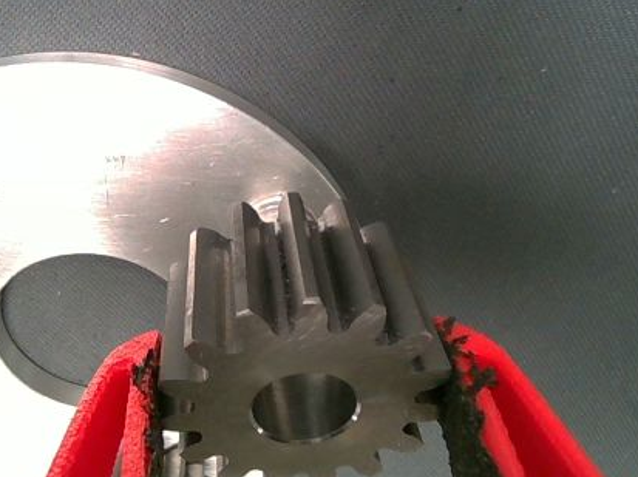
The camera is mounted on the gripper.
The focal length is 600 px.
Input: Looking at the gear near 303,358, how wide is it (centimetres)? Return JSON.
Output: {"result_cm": 3.9}
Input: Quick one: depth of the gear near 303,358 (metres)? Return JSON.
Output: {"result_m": 0.078}
